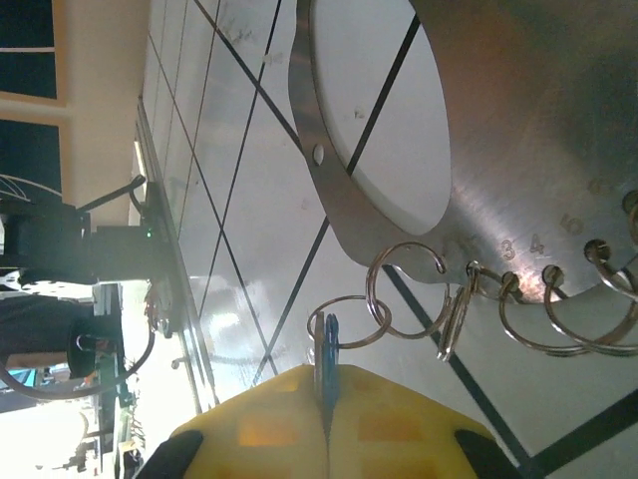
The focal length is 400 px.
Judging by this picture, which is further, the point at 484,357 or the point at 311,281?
the point at 311,281

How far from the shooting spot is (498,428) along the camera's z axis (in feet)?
0.30

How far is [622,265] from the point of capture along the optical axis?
7.1 centimetres

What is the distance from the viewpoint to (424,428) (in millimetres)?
64

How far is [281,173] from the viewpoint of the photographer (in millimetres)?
190

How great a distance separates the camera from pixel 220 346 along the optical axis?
0.915 ft

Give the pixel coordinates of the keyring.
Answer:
(554, 348)

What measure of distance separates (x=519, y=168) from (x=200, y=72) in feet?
0.94

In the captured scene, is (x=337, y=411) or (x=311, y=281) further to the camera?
(x=311, y=281)

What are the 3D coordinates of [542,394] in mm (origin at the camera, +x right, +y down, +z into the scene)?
(48, 32, 84)

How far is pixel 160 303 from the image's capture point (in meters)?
0.41

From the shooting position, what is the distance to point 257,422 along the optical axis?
6.9 centimetres

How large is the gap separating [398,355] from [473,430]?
0.194 ft

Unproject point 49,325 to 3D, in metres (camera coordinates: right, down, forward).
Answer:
(-0.261, 0.079, 0.377)

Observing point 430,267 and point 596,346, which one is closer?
point 596,346

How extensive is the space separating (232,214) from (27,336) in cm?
26.8

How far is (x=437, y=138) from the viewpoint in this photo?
10.7 cm

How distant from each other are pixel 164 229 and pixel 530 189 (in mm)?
402
